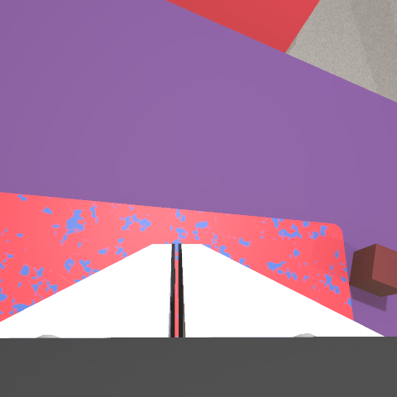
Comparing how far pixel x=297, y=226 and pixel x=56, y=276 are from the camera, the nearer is pixel x=56, y=276.
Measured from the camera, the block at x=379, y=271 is 35 centimeters away.
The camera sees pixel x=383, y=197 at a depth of 42 centimeters.
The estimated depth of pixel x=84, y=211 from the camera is 34 centimeters.
